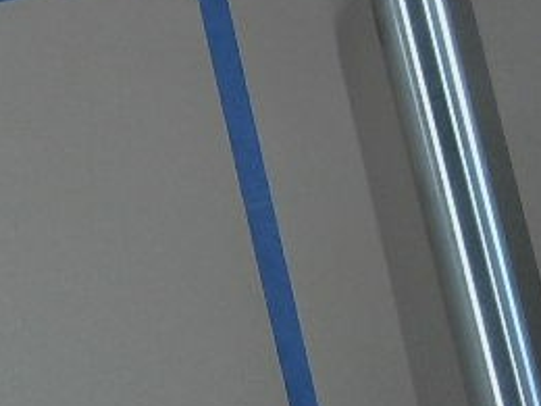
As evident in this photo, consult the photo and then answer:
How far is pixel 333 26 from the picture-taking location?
33.5cm

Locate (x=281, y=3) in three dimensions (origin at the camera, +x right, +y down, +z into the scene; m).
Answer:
(0.004, -0.069, 0.333)

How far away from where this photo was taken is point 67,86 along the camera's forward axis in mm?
330

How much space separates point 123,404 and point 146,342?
0.024 meters

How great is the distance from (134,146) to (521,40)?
139mm

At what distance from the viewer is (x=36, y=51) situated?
32.8 centimetres

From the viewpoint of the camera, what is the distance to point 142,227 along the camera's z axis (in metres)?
0.336

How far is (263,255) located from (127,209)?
0.050 m

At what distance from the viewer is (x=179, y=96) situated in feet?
1.092

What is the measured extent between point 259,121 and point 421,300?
85 mm

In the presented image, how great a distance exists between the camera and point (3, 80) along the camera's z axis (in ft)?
1.076

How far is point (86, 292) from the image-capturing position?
33.7cm

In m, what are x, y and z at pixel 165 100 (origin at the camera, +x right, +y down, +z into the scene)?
(-0.036, -0.035, 0.333)

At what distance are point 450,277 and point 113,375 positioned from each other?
0.398ft

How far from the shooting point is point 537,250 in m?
0.347

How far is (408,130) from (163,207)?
8.8 centimetres

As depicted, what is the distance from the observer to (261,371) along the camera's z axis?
34.4 centimetres

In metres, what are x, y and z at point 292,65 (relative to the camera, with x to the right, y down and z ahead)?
(0.007, -0.048, 0.335)
